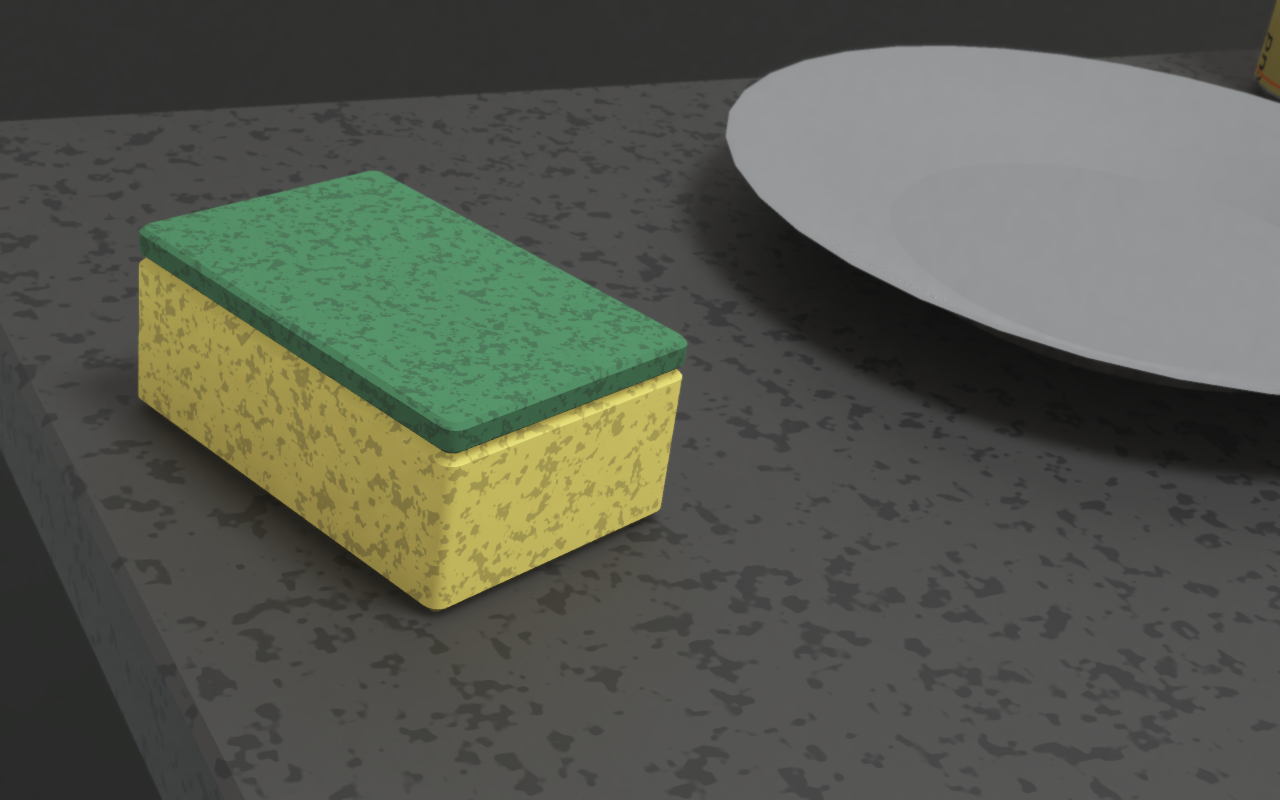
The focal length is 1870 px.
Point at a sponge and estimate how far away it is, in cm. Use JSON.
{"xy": [407, 379], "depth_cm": 31.9}
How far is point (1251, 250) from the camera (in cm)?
52.1
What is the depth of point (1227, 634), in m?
0.356
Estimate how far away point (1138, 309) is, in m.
0.475
